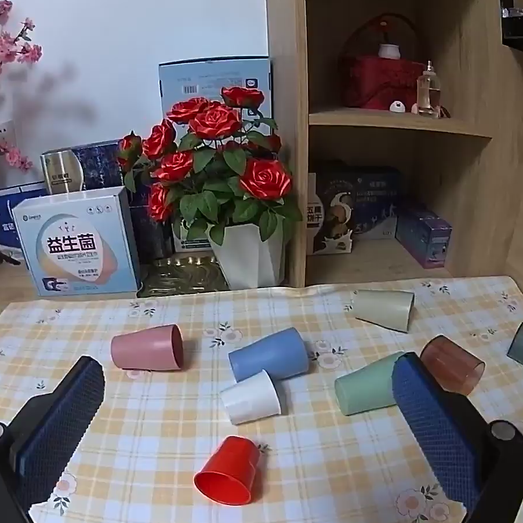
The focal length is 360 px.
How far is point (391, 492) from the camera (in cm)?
32.4
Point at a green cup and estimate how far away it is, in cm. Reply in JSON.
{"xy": [362, 391], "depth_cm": 41.9}
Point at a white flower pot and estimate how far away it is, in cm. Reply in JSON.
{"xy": [253, 262], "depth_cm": 68.7}
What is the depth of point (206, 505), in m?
0.33
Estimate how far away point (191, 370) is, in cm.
53.4
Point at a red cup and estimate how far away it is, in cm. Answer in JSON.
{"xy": [224, 485], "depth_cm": 34.5}
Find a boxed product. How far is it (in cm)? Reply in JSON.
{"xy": [79, 247], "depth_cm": 73.2}
